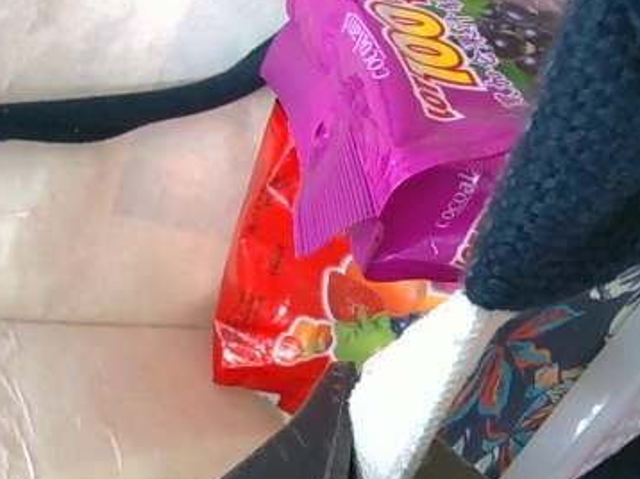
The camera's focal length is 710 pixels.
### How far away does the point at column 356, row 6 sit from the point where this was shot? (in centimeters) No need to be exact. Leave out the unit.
23

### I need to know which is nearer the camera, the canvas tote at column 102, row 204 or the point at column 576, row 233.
point at column 576, row 233

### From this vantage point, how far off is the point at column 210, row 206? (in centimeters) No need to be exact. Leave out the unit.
32

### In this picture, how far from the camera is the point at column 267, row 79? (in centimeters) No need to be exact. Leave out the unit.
28

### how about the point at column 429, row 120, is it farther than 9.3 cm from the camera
yes

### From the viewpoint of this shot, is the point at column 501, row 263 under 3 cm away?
no

